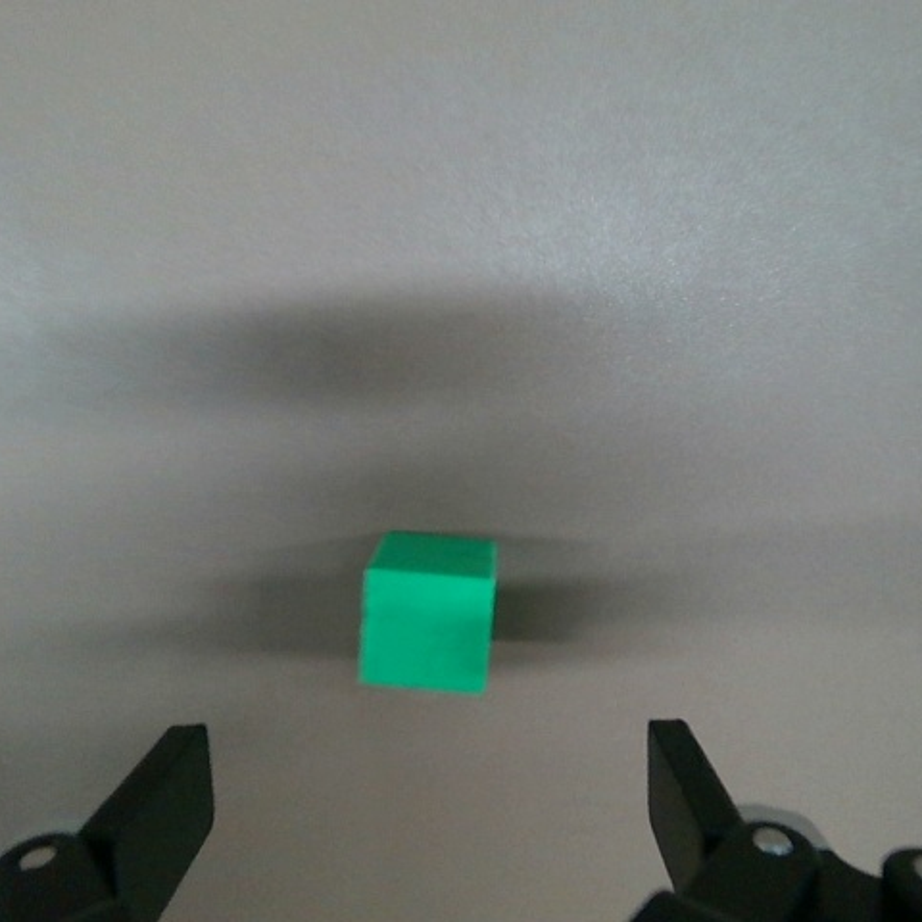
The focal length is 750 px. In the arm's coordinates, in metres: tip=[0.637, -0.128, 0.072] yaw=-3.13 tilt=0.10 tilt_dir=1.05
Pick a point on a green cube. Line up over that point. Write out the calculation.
Green cube: pixel (429, 584)
Spot straight below the gripper: (447, 641)
Offset right in the picture ~ -0.005 m
Offset up in the picture ~ 0.016 m
Picture right, in the arm's axes = (cos(yaw), sin(yaw)) = (cos(-3.13), sin(-3.13)) = (-1.000, -0.012)
Picture up, in the arm's axes = (-sin(yaw), cos(yaw)) = (0.012, -1.000)
Move = offset right * picture right + offset up * picture up = -0.005 * (-1.000, -0.012) + 0.016 * (0.012, -1.000) = (0.005, -0.016) m
New position = tip + move = (0.637, -0.128) + (0.005, -0.016) = (0.642, -0.144) m
Distance to move = sqrt(0.005**2 + (-0.016)**2) = 0.017 m
Lined up already (within 0.02 m)? 0.017 < 0.02, so yes
